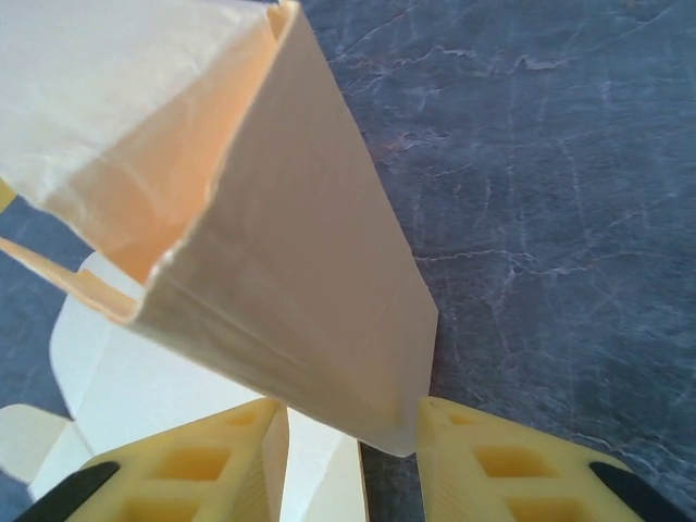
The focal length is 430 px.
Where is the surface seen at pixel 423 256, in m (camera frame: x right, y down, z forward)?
(0.024, 0.000, 0.142)

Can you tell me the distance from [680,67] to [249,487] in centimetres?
14.6

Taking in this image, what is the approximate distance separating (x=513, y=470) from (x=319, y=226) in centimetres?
5.3

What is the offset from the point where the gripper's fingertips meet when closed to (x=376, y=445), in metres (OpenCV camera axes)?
(0.006, 0.012, 0.014)

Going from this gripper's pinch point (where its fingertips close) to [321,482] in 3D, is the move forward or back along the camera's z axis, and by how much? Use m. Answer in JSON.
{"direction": "forward", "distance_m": 0.047}

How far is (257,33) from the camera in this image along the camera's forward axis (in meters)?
0.06

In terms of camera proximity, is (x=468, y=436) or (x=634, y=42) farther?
(x=634, y=42)

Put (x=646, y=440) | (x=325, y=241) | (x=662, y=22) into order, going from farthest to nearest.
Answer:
(x=662, y=22) → (x=646, y=440) → (x=325, y=241)

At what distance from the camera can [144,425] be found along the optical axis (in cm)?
19.3

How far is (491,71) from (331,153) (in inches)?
4.06

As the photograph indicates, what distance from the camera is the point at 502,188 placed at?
0.438 ft

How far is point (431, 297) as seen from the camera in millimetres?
126

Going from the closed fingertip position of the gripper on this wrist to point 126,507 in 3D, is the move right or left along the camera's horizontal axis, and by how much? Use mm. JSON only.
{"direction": "left", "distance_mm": 31}

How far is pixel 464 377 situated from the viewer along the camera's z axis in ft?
0.41

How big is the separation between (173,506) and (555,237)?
11.2cm

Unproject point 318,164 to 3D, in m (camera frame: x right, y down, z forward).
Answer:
(-0.005, -0.015, 0.067)

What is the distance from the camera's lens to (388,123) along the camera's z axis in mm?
163

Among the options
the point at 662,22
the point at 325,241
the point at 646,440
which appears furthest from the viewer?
the point at 662,22

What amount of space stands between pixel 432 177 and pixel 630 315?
7.3 centimetres

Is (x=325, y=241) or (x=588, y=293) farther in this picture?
(x=588, y=293)

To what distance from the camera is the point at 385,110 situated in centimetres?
16.6

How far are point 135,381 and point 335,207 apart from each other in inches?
7.12

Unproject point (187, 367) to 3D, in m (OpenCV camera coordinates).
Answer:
(-0.074, 0.049, 0.189)

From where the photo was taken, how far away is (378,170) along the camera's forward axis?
16.0cm

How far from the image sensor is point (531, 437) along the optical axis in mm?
71

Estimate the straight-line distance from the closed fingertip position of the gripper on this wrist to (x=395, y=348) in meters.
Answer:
0.02

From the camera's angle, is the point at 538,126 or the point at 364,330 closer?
the point at 364,330
